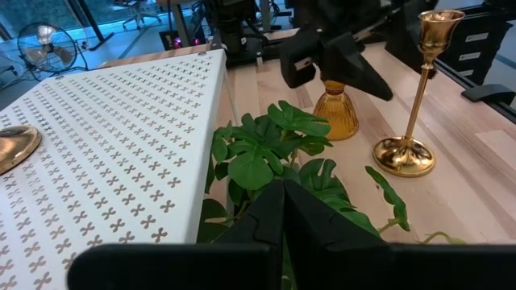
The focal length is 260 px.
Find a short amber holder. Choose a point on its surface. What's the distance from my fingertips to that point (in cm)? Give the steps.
Where the fingertips would meet: pixel (284, 194), depth ≈ 11.0 cm
Short amber holder: pixel (336, 109), depth ≈ 36.7 cm
Ahead = object depth − fingertip depth = 36.7 − 11.0 = 25.7 cm
Right of the fingertips ≈ 9.8 cm
Down from the fingertips ≈ -7.4 cm
Distance = √(ahead² + right² + down²) = √(25.7² + 9.8² + (-7.4)²) = 28.5 cm
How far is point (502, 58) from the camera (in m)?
2.26
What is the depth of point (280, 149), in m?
0.20
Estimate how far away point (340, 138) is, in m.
0.37
